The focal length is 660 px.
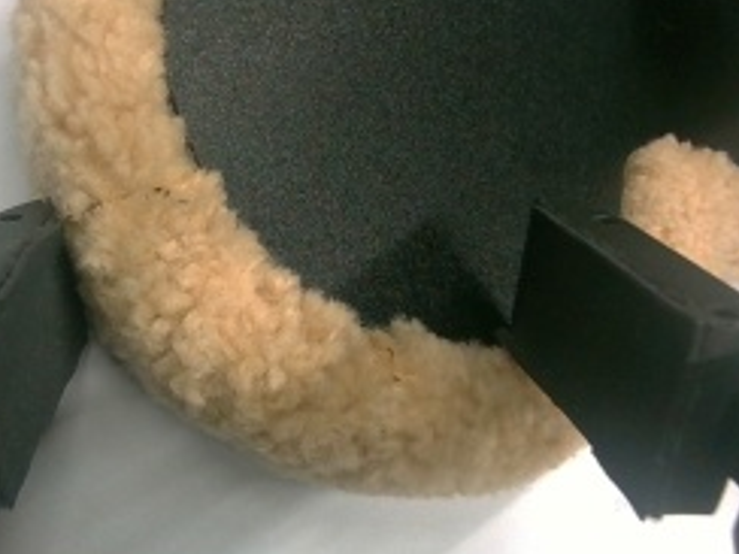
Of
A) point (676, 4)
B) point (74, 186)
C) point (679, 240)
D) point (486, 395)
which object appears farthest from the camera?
point (676, 4)

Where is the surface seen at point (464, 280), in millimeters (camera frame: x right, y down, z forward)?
(14, 0, 103)

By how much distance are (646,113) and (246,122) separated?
3.56 inches

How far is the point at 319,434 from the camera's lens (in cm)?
8.3

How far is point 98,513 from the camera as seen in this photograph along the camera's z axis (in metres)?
0.09

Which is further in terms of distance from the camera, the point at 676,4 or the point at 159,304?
the point at 676,4

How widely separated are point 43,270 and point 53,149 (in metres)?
0.01

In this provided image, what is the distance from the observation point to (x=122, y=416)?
9.6cm

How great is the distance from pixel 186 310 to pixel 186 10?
0.04 m

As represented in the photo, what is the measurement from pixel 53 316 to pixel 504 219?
0.07 meters

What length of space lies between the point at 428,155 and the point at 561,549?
0.269 ft

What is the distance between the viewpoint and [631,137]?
131 millimetres

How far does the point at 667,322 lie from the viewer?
3.06 inches

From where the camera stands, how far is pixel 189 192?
0.08 meters

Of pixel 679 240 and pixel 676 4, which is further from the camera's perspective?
pixel 676 4

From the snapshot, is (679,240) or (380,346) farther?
(679,240)

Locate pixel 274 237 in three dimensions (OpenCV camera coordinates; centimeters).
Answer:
(-1.3, -0.5, 8.8)

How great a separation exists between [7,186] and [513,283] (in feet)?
0.27

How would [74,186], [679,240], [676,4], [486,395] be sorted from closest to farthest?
[74,186] → [486,395] → [679,240] → [676,4]

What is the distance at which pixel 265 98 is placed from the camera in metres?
0.09

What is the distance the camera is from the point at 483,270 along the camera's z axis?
105 millimetres

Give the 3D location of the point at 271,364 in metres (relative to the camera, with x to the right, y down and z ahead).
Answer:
(-0.012, 0.011, 0.080)

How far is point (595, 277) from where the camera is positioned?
88 mm
